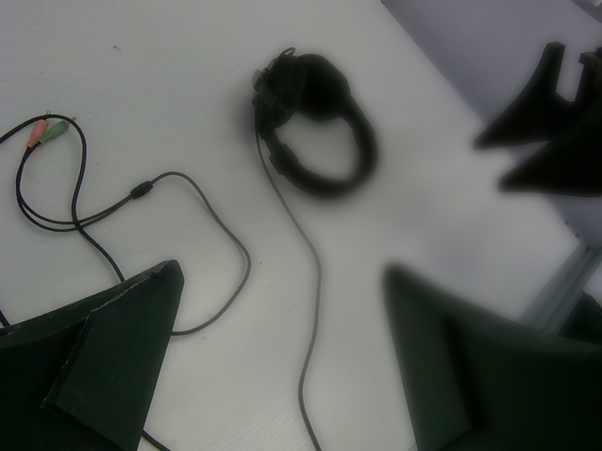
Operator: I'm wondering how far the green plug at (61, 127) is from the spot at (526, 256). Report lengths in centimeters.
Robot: 64.1 cm.
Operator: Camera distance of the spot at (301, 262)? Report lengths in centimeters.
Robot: 39.5 cm.
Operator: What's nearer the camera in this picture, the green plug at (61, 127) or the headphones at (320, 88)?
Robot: The green plug.
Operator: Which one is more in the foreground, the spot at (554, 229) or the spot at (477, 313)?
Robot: The spot at (477, 313).
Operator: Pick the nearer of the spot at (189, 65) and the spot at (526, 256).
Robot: The spot at (189, 65).
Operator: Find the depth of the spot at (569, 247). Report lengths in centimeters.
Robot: 63.6 cm.
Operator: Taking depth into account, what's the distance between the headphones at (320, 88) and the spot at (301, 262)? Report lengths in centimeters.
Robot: 22.4 cm.
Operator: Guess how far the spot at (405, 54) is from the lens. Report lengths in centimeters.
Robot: 71.4 cm.
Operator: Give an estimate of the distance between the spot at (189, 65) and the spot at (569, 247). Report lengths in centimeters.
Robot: 67.9 cm.
